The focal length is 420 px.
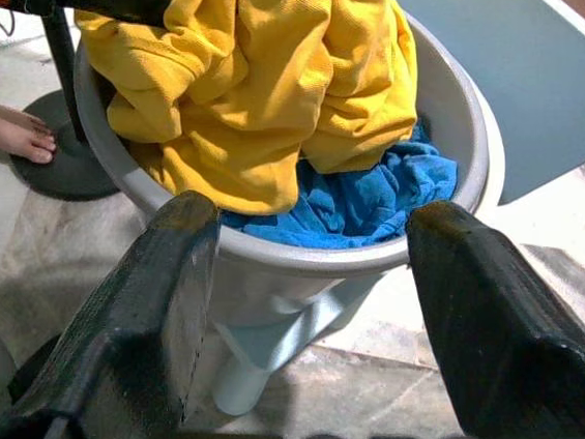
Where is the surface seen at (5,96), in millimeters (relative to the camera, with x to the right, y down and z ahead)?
(-668, -286, 951)

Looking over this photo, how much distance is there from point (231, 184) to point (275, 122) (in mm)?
55

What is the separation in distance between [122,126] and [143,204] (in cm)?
5.4

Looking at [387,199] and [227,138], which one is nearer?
[227,138]

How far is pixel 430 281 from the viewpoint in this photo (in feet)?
0.300

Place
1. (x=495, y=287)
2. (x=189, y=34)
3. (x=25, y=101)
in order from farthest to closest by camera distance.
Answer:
(x=25, y=101)
(x=189, y=34)
(x=495, y=287)

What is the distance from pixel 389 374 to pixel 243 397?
32.3 centimetres

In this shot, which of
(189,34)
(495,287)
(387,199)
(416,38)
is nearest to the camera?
(495,287)

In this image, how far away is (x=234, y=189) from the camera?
11.85 inches

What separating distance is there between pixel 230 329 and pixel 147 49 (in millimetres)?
400

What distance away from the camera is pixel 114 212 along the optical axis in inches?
34.17

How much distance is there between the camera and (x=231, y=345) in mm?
565

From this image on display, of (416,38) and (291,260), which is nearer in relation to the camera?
(291,260)

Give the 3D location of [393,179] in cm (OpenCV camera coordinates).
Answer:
(8.4, -3.3, 35.0)

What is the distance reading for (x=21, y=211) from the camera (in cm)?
82.4

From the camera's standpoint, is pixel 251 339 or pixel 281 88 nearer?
pixel 281 88

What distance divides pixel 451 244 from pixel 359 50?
0.232m

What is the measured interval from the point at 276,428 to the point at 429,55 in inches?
25.62

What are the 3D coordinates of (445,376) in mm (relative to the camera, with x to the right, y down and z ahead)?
(30, 31, 85)

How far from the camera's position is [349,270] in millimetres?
249

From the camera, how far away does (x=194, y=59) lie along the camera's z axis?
0.238 meters

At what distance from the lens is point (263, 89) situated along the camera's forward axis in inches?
10.82

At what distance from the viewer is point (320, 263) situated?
241 millimetres
